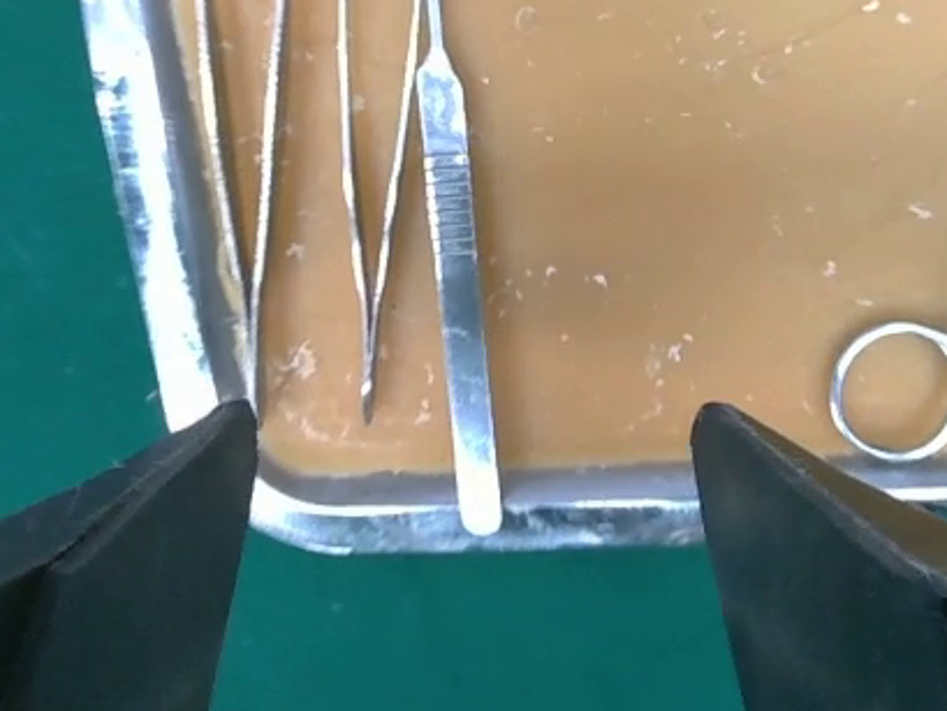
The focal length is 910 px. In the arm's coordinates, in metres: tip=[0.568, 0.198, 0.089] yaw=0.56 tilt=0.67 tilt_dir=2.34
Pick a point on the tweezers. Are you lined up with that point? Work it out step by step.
Tweezers: at (369, 353)
Spot straight below the gripper: (517, 337)
Gap right in the image ≈ -0.034 m
Gap up in the image ≈ -0.006 m
Image right, in the arm's axes = (cos(yaw), sin(yaw)) = (cos(0.56), sin(0.56)) = (0.847, 0.531)
Image up, in the arm's axes = (-sin(yaw), cos(yaw)) = (-0.531, 0.847)
Move = gap right × image right + gap up × image up = -0.034 × (0.847, 0.531) + (-0.006) × (-0.531, 0.847) = (-0.026, -0.023) m
Target = tip + move = (0.568, 0.198) + (-0.026, -0.023) = (0.542, 0.175) m
Length of the move = √((-0.026)² + (-0.023)²) = 0.035 m
Lined up (within 0.02 m)? 0.035 ≥ 0.02, so no
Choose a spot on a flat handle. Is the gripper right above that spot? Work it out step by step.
Flat handle: at (450, 255)
Spot straight below the gripper: (517, 337)
Gap right in the image ≈ -0.014 m
Gap up in the image ≈ 0.018 m
Image right, in the arm's axes = (cos(yaw), sin(yaw)) = (cos(0.56), sin(0.56)) = (0.847, 0.531)
Image up, in the arm's axes = (-sin(yaw), cos(yaw)) = (-0.531, 0.847)
Move = gap right × image right + gap up × image up = -0.014 × (0.847, 0.531) + 0.018 × (-0.531, 0.847) = (-0.021, 0.008) m
Target = tip + move = (0.568, 0.198) + (-0.021, 0.008) = (0.547, 0.206) m
Length of the move = √((-0.021)² + 0.008²) = 0.022 m
Lined up (within 0.02 m)? 0.022 ≥ 0.02, so no
